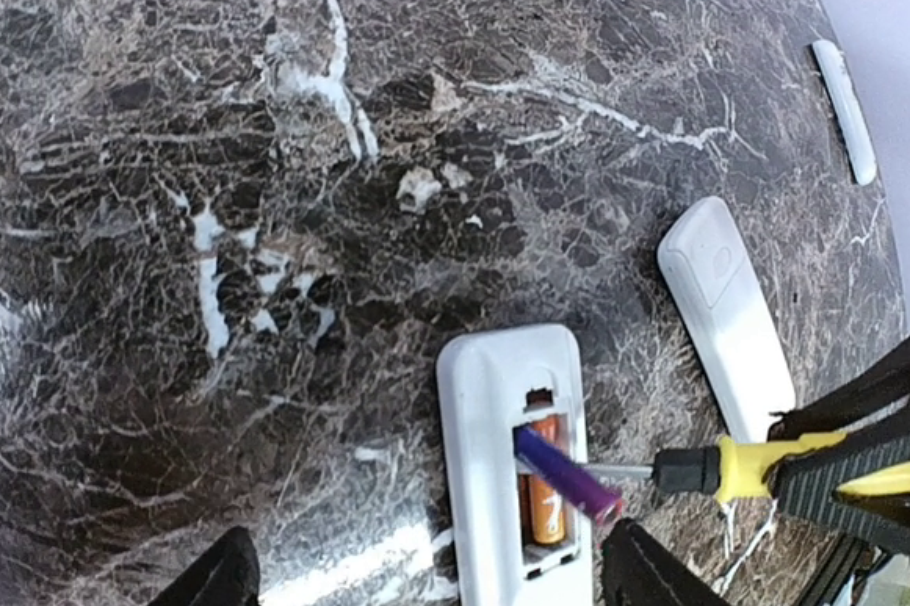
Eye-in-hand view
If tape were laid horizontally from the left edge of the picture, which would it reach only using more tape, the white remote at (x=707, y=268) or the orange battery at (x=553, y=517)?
The white remote.
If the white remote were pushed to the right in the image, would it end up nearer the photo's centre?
No.
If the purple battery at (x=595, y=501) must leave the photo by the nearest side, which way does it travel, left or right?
Right.
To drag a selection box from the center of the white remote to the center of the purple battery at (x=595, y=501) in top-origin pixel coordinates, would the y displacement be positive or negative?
Positive.
